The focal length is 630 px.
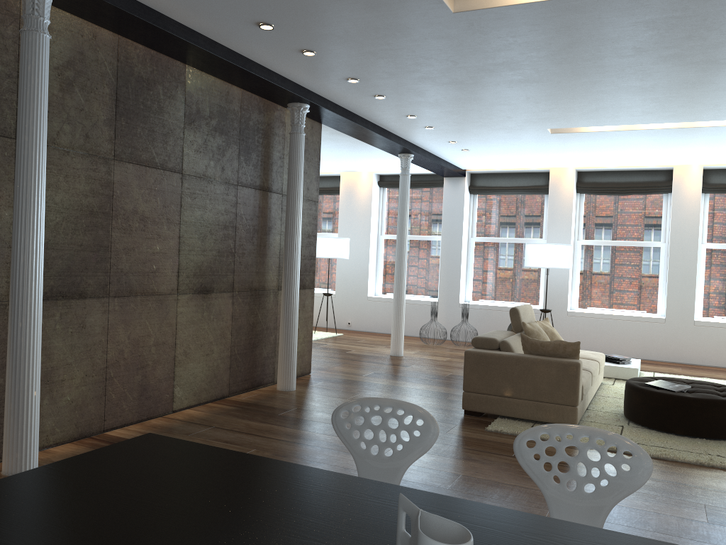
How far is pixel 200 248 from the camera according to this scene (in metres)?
5.48

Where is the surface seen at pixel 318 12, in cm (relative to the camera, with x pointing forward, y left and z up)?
(420, 30, 174)

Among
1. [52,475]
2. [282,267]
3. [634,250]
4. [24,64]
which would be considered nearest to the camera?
[52,475]

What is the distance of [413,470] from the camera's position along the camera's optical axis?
412cm

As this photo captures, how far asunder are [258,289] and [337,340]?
4.26m

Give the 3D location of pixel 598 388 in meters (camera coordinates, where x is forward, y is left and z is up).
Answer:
(7.16, -2.68, -1.32)

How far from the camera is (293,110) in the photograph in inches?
249

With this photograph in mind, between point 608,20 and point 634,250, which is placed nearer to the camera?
point 608,20

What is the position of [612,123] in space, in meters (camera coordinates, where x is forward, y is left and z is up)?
(6.96, -2.77, 1.65)

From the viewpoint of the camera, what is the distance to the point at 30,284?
3.70 metres

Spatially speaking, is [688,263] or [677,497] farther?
[688,263]

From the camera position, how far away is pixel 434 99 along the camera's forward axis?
6313 mm

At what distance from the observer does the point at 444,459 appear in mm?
4370

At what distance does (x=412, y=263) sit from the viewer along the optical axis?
11829 millimetres

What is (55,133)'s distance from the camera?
4.14 m

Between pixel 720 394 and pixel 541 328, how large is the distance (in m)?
1.69

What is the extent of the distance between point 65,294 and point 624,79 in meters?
4.75

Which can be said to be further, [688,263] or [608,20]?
[688,263]

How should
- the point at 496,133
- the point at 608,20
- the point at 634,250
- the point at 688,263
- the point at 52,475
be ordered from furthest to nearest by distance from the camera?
1. the point at 634,250
2. the point at 688,263
3. the point at 496,133
4. the point at 608,20
5. the point at 52,475

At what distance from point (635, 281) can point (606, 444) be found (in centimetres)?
891

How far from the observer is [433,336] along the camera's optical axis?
37.1 ft

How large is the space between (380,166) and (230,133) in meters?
5.42

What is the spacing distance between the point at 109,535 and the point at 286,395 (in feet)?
15.8
